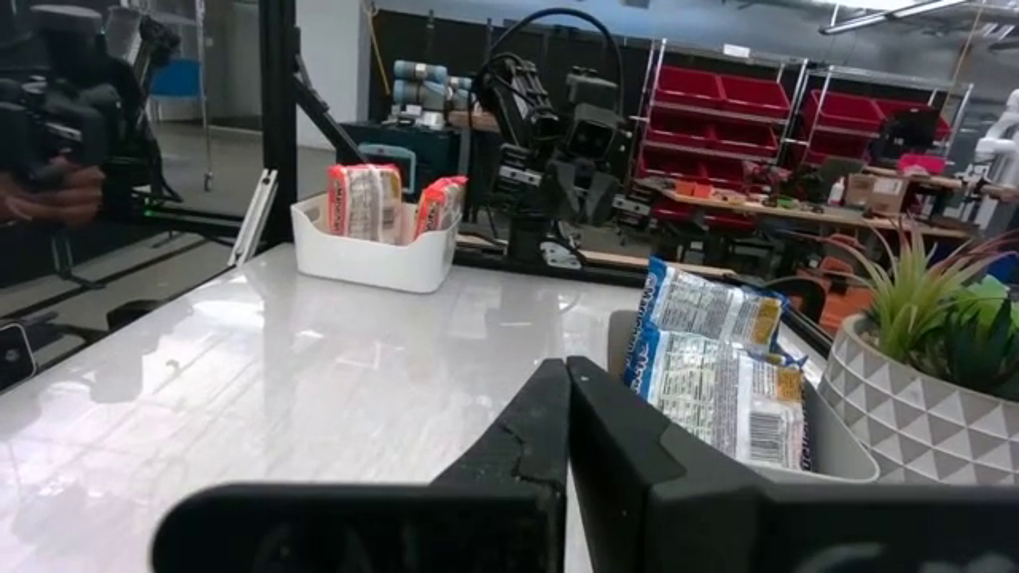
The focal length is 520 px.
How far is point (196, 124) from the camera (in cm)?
432.0
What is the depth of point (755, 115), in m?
3.879
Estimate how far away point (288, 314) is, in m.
0.526
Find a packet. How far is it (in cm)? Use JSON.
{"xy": [366, 209], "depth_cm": 65.3}
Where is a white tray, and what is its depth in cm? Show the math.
Location: (408, 268)
Endpoints: (294, 230), (451, 260)
Span in the image = √((451 − 294)² + (260 − 230)²) = 160 px
Physical span ≈ 18.9 cm
Depth = focal length × physical span ÷ span in the image = 520 × 18.9 ÷ 160 = 61.4 cm
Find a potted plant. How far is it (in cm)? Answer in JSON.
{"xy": [917, 387], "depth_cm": 27.9}
